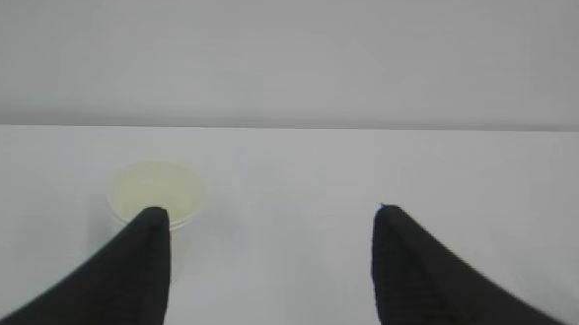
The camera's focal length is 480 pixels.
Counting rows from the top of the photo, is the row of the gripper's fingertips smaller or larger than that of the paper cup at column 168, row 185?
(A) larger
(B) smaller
A
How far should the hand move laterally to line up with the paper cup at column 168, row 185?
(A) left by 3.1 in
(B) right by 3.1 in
A
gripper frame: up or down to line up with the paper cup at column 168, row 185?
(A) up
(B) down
B
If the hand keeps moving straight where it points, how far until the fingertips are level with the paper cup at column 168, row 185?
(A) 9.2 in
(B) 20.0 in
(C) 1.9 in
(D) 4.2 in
A
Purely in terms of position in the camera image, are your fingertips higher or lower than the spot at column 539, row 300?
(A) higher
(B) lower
A
